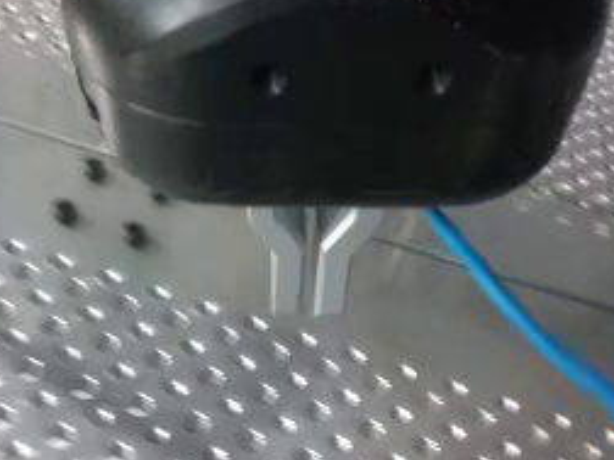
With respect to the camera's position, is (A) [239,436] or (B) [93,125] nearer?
(A) [239,436]

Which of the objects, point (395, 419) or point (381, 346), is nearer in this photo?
point (395, 419)

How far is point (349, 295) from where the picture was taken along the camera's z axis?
1.021 ft

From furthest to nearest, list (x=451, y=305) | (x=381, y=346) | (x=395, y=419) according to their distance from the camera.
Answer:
(x=451, y=305) → (x=381, y=346) → (x=395, y=419)

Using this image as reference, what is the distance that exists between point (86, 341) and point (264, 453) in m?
0.076

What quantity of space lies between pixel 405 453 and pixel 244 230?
11.9 centimetres

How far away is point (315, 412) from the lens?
0.271m

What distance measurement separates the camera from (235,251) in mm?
314

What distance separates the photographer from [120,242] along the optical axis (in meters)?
0.303

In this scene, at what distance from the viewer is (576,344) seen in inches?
12.71

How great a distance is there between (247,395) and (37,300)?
0.088 metres

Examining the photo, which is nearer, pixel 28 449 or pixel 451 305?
pixel 28 449

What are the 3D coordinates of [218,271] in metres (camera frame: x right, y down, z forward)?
(-0.037, 0.017, 0.304)

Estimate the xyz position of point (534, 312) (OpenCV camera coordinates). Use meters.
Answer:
(0.099, 0.036, 0.331)

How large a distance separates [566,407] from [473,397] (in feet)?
0.125

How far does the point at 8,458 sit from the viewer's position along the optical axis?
22.7cm

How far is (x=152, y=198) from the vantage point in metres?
0.325

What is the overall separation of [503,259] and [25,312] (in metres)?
0.212

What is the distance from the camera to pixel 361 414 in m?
0.271

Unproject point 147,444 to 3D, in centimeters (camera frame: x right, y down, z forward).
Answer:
(-5.3, 7.1, 24.1)

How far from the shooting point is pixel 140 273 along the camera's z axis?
11.55 inches

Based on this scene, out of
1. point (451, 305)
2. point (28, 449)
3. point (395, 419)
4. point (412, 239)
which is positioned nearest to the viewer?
point (28, 449)

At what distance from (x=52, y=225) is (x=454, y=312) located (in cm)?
17.3
